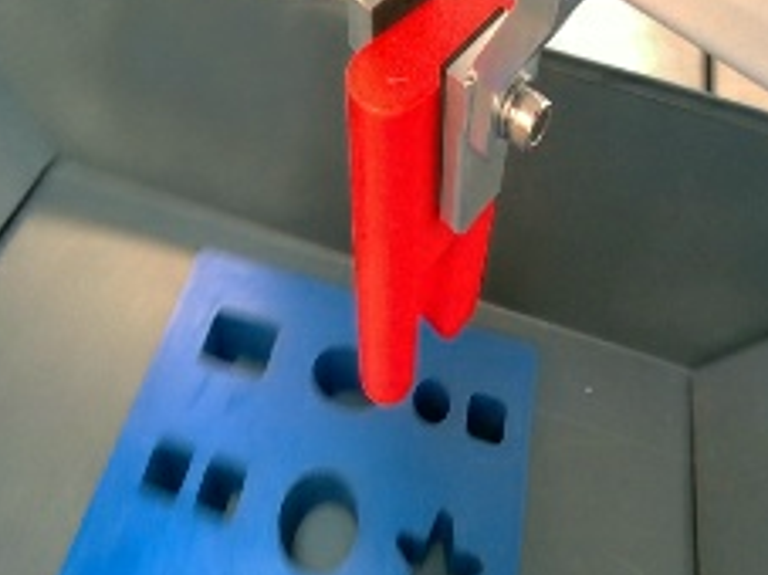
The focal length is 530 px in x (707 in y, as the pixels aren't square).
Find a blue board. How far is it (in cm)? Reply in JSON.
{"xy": [258, 532], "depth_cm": 27.7}
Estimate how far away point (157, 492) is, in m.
0.297
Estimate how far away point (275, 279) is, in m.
0.348
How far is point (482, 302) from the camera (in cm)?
40.7
